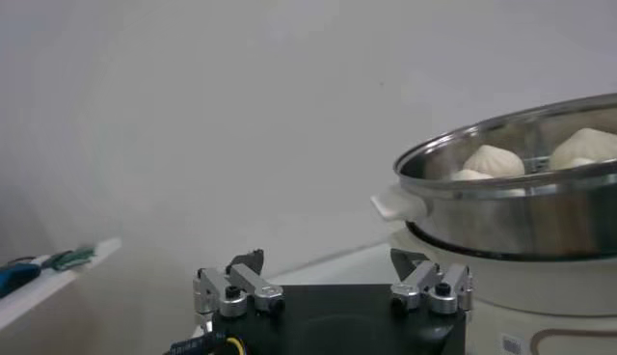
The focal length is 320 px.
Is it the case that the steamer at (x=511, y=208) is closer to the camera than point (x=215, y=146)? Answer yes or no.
Yes
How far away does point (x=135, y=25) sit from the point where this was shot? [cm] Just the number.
59.5
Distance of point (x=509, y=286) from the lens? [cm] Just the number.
26.9
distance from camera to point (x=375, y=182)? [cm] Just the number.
67.1
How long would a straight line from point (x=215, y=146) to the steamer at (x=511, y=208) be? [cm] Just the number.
54.3
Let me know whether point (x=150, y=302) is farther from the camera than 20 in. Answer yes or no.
Yes
